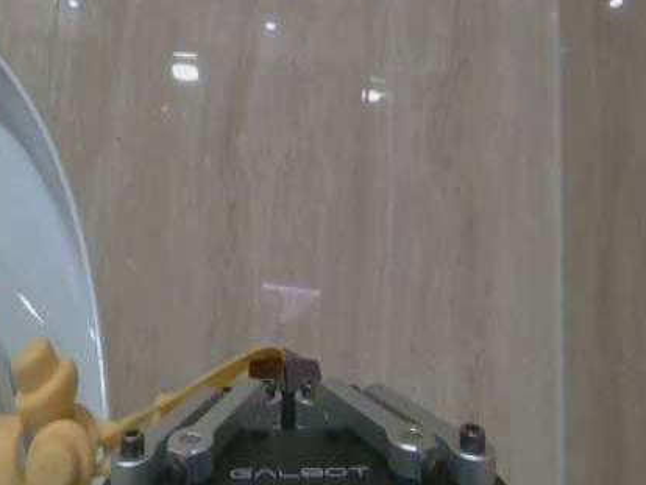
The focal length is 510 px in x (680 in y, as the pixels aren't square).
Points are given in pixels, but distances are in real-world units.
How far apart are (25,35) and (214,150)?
0.252 meters

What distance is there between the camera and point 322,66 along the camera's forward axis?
0.633 m

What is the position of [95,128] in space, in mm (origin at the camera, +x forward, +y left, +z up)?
(584, 277, 105)

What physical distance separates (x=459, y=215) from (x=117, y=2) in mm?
472

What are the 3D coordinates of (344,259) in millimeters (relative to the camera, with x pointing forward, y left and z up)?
(611, -24, -15)

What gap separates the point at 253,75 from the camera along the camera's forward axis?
620 mm

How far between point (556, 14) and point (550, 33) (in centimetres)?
2.1

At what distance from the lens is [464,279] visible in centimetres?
62.6

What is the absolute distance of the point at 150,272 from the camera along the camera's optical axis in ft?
1.853

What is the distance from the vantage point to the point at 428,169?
635mm

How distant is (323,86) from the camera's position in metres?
0.630

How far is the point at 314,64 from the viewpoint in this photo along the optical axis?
0.631 metres

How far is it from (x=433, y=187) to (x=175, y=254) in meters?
0.317

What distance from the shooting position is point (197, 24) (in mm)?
616

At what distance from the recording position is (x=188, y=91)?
60.6cm

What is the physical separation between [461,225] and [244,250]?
26.4 centimetres

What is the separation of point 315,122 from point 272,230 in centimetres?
11.5

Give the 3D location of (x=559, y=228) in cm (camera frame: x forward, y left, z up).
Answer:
(64.6, -28.5, 1.4)
